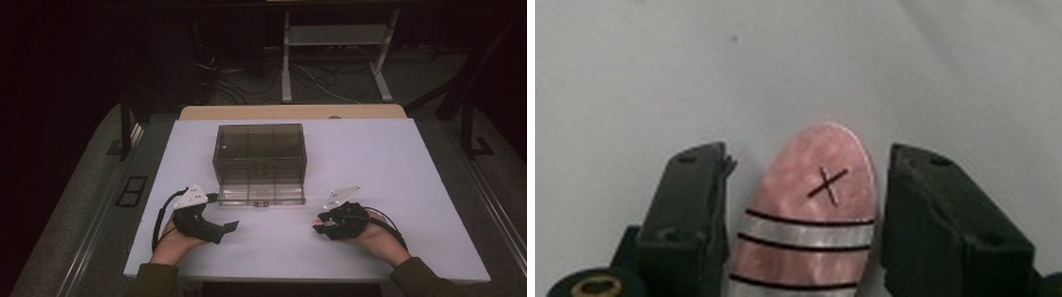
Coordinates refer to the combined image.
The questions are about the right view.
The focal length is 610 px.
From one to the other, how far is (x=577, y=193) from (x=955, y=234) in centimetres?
7.3

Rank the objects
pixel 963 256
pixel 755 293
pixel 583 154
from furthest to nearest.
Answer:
pixel 583 154 > pixel 755 293 > pixel 963 256

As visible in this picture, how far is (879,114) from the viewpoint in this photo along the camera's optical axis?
0.122 meters

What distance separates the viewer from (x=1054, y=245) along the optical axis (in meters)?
0.115

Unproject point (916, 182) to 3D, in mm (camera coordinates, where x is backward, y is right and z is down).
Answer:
(-86, 16, 5)

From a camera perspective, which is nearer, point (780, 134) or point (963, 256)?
point (963, 256)

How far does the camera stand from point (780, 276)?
0.092 meters

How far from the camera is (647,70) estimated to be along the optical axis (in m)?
0.123

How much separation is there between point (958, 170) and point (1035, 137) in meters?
0.042

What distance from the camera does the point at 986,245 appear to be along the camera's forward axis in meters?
0.068

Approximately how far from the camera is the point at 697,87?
0.401ft

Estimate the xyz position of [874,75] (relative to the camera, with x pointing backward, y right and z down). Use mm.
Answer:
(-125, 15, -15)

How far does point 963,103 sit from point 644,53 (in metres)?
0.066

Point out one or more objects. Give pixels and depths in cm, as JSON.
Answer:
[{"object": "flat pink tag", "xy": [796, 278], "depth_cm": 9.3}]

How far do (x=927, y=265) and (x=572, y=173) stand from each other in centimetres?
7.1

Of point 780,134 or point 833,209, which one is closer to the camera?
point 833,209

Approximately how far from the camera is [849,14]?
13.0 cm

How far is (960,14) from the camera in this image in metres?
0.132
